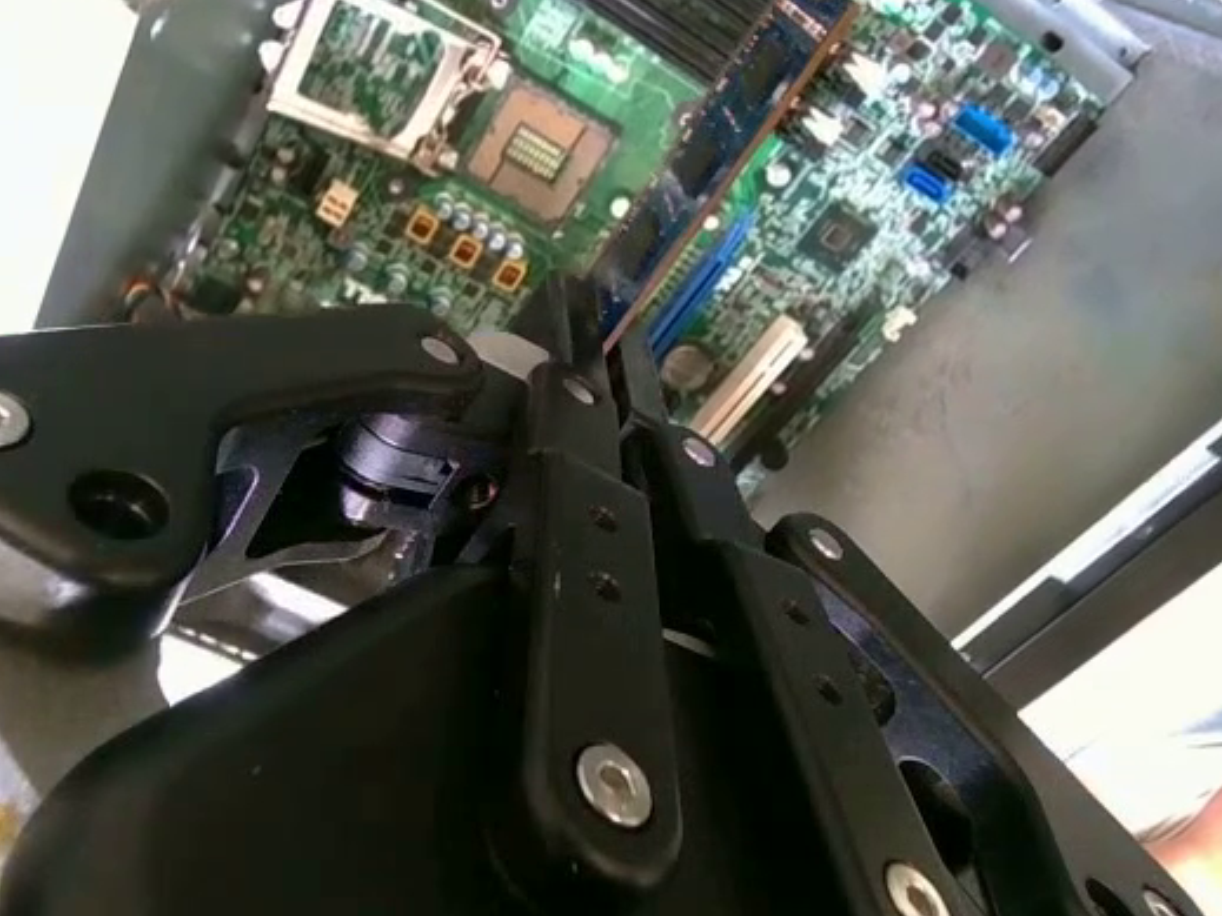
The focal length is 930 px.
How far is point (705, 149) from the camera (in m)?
0.144
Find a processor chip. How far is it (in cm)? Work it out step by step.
Position in the image: (538, 156)
Edge pixels: (492, 121), (587, 182)
Size in pixels = √((587 − 492)² + (182 − 121)²) = 113 px
Physical size ≈ 4.0 cm
Distance = focal length × physical size ÷ size in pixels = 930 × 4.0 ÷ 113 = 32.9 cm
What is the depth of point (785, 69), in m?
0.136
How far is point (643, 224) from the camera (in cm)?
15.1
